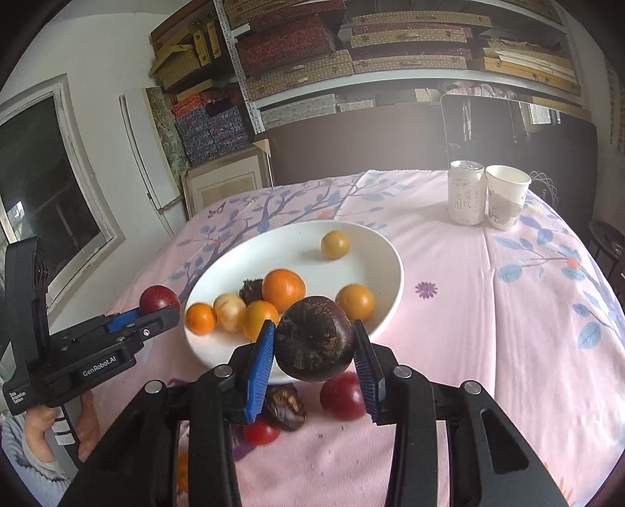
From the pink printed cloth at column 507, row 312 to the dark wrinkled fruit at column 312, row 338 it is 8.3 inches.
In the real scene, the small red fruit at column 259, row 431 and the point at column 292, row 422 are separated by 1.1 inches, point to point.
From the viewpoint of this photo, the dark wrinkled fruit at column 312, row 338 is 4.0 inches away.
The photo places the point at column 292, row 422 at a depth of 5.7 inches.
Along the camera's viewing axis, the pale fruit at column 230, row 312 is 9.0 inches out.
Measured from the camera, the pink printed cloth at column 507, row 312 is 7.1 inches away.
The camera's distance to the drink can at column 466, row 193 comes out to 11.1 inches.
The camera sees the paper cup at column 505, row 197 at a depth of 9.5 inches.
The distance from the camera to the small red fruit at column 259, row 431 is 5.8 inches.
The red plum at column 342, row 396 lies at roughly 6.0 inches from the camera.
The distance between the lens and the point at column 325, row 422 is 6.4 inches.
